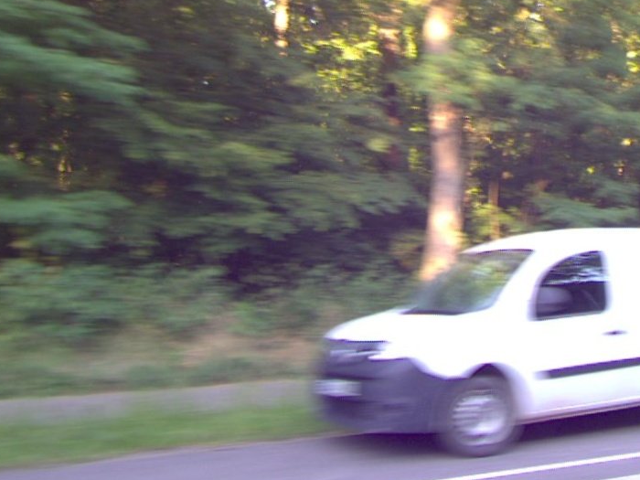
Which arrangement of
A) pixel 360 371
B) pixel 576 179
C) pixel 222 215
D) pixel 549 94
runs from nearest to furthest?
pixel 360 371 → pixel 222 215 → pixel 549 94 → pixel 576 179

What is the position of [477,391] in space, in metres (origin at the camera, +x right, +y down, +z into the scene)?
(1.26, 1.16, 7.04)

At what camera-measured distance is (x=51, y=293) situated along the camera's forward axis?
1146 cm

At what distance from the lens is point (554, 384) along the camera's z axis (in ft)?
23.9

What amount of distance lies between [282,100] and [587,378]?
10.3 metres

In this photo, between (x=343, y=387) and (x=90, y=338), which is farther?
(x=90, y=338)

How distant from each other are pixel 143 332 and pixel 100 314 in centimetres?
65

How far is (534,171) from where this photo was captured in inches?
715

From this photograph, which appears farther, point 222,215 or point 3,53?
point 222,215

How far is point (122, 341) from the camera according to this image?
12386mm

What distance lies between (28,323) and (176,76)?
7658 millimetres

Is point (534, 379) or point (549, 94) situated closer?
point (534, 379)

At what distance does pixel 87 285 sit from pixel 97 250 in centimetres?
207

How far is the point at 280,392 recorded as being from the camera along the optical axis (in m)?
9.23

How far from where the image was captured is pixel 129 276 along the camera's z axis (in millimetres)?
13172

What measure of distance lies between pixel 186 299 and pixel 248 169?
3312mm

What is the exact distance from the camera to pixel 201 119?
52.6ft

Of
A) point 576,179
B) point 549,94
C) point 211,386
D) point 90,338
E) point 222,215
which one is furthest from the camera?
point 576,179

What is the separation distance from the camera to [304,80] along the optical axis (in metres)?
15.4

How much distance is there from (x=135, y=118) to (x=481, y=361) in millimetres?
8014

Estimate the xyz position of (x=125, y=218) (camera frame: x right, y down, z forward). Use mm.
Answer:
(-2754, -307, 13781)

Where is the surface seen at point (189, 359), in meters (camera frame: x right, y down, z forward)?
(-1.57, 1.43, 11.68)

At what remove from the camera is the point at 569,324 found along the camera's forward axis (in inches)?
289
